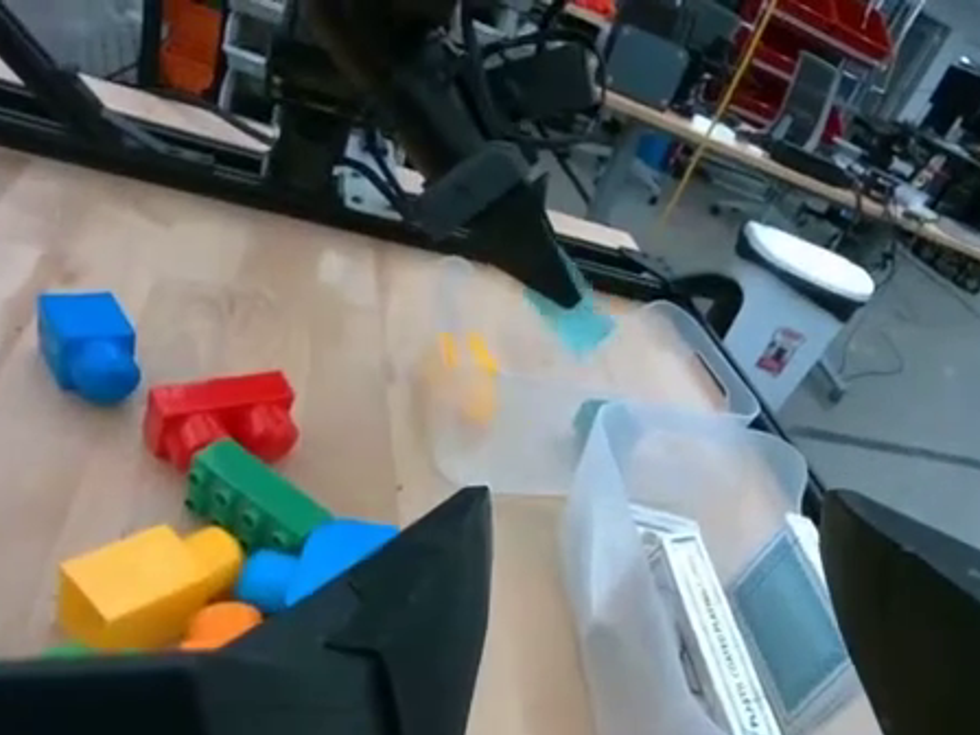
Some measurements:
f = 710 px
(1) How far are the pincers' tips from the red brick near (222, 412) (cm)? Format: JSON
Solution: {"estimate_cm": 30.1}
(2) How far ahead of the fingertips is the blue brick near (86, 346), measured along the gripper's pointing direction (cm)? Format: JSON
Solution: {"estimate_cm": 22.8}
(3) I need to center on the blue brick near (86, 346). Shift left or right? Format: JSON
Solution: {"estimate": "left"}
